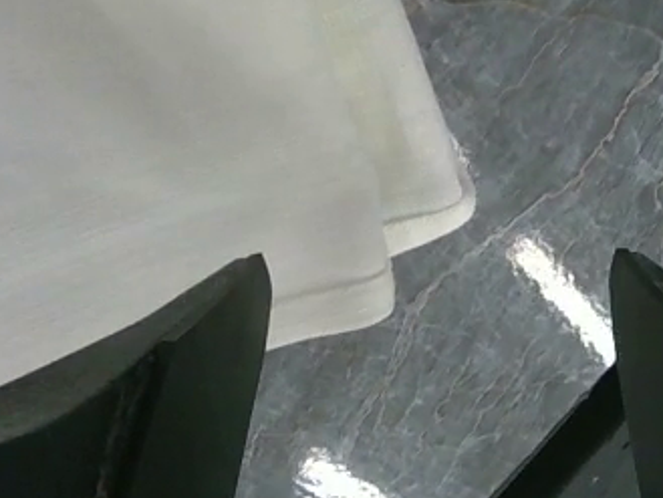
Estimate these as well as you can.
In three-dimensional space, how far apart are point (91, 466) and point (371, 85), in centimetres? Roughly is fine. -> 13 centimetres
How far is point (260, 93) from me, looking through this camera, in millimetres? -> 183 millimetres
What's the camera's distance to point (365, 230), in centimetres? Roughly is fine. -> 20 centimetres
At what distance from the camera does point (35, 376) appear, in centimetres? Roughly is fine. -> 10 centimetres
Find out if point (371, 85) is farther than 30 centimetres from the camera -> no
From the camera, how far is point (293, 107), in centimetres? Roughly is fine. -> 19 centimetres
